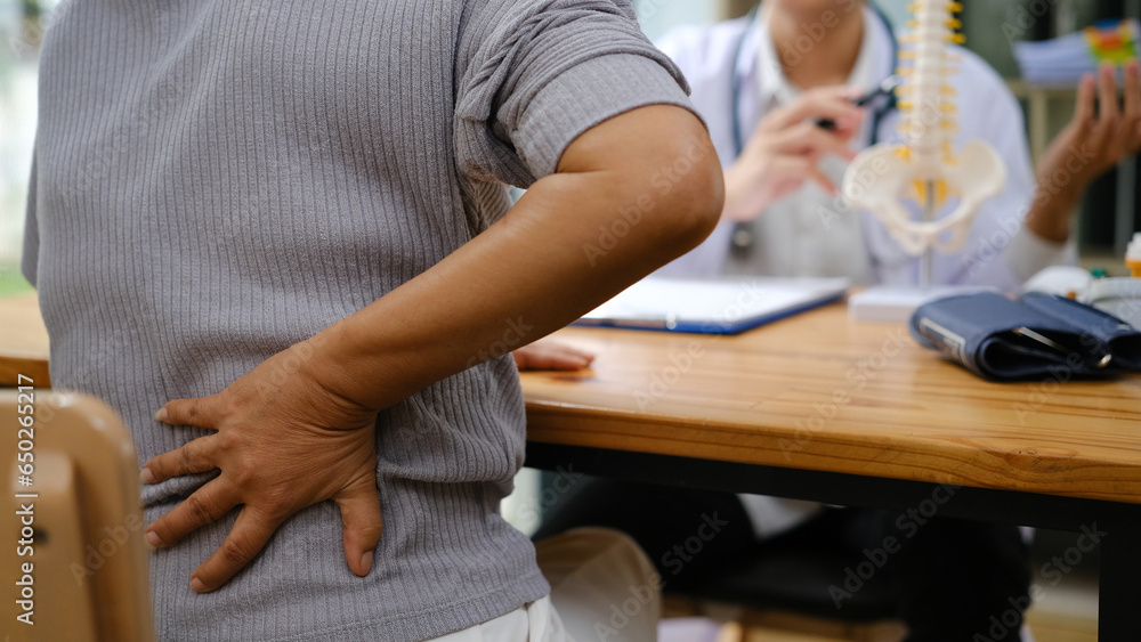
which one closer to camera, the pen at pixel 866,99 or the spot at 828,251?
The pen at pixel 866,99.
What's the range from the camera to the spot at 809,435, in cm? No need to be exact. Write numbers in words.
Eighty centimetres.
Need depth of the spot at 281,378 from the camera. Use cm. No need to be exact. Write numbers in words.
Seventy-two centimetres.
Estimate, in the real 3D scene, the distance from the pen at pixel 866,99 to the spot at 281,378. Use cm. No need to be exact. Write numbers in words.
Eighty-one centimetres.
